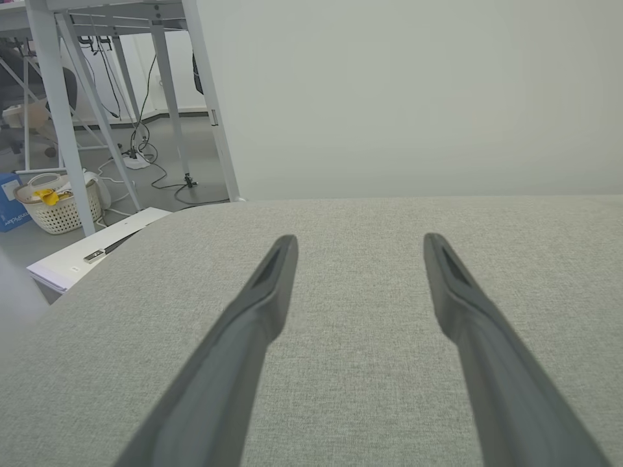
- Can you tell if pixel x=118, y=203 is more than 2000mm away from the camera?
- Nope.
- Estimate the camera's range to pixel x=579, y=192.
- Approx. 571mm.
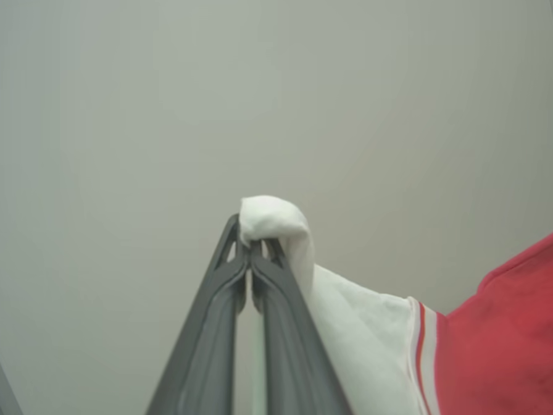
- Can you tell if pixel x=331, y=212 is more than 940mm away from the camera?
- Nope.
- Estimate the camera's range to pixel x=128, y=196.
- Approx. 405mm.
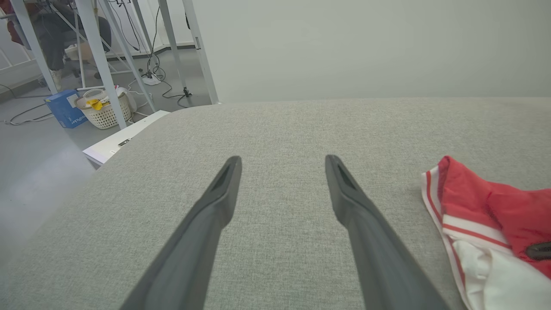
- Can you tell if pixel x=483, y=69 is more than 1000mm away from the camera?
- Nope.
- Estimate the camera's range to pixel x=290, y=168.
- Approx. 242mm.
